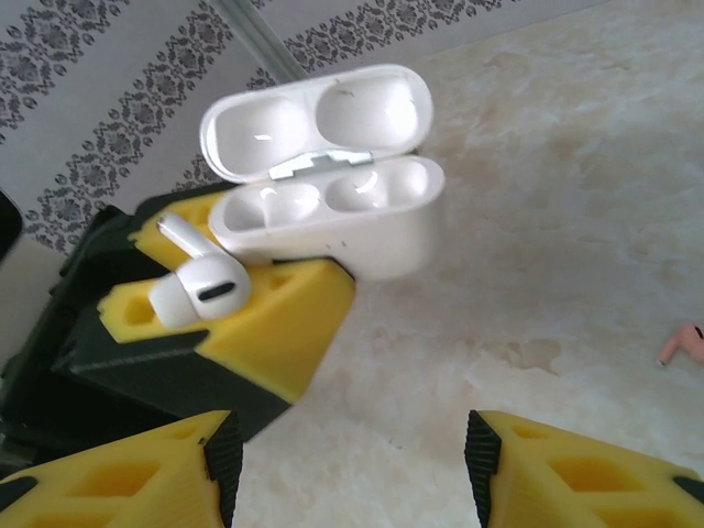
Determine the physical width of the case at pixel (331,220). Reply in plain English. Around 5.6 cm across.
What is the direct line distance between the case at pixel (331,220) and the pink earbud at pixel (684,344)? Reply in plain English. Roughly 27.0 cm.
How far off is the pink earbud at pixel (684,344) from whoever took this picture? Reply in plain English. 26.3 cm.
